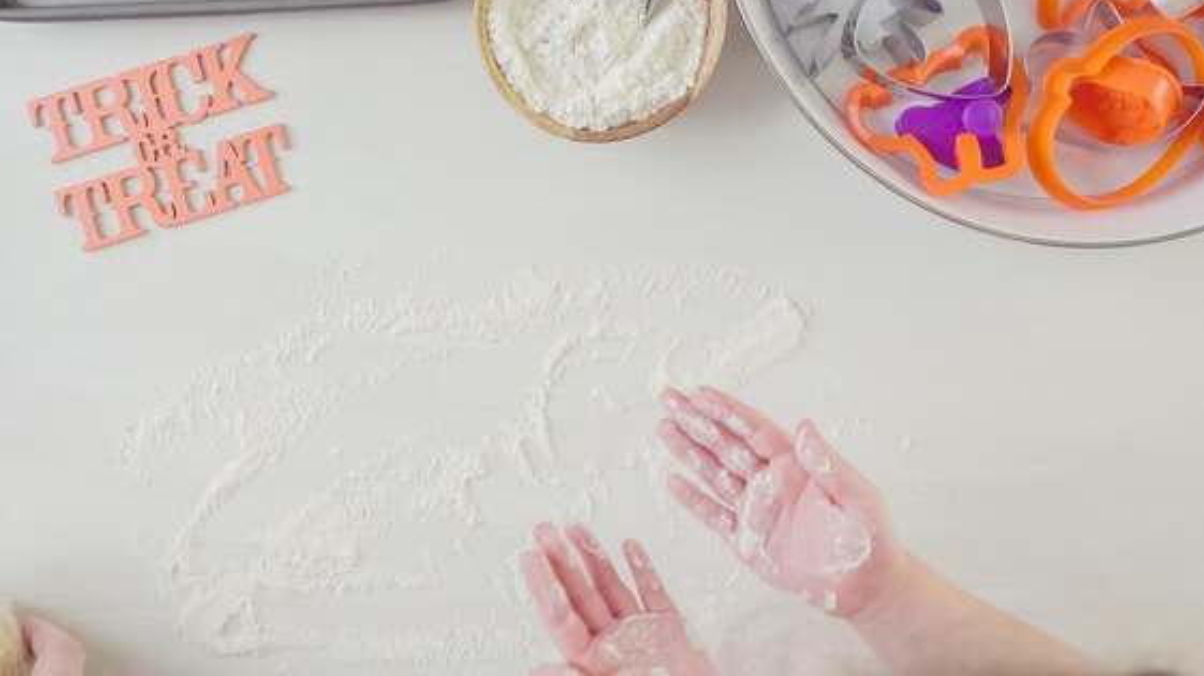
The pink 'trick or treat' sign: how long?
(A) 6.9 cm
(B) 11.5 cm
(C) 4.1 cm
(D) 19.1 cm
B

